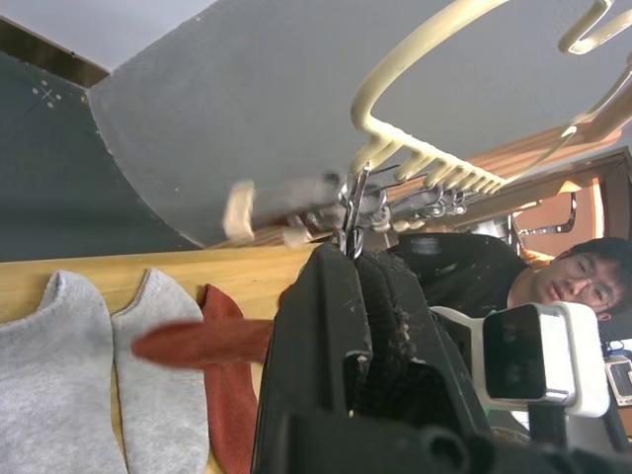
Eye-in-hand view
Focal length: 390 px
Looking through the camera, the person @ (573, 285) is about 84.7 centimetres away.
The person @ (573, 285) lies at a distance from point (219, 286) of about 78.6 centimetres.
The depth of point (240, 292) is 47.7 centimetres.
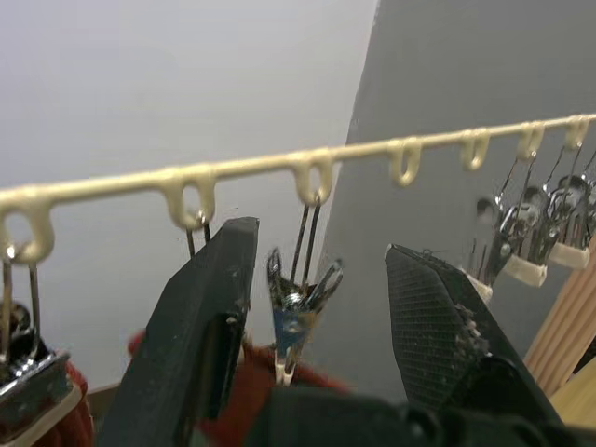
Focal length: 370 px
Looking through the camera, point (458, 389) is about 6.4 centimetres away.
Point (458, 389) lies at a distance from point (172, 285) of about 5.7 centimetres.
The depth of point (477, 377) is 6.2 centimetres.
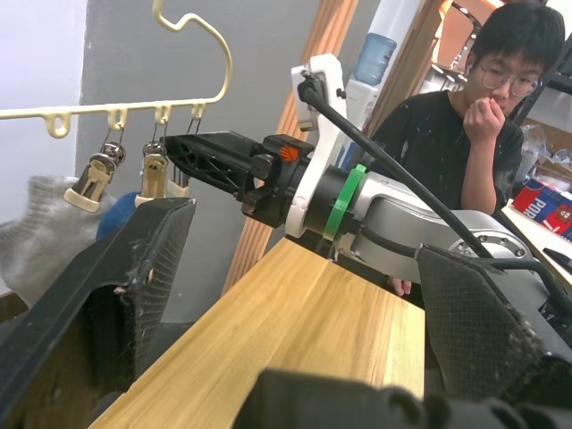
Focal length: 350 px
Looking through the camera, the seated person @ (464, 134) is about 88.4 centimetres away.
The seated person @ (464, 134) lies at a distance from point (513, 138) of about 11.5 centimetres.
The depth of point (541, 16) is 73.3 centimetres.
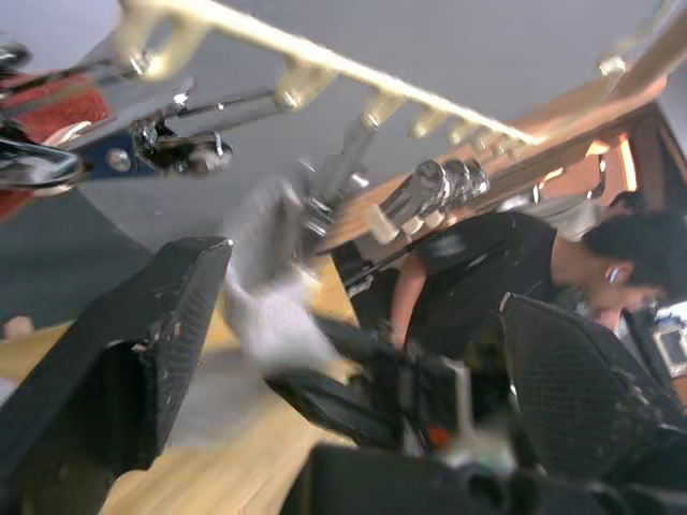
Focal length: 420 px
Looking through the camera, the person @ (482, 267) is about 100.6 centimetres away.
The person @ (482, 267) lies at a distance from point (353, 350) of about 86.8 centimetres.
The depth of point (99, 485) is 6.5 centimetres.
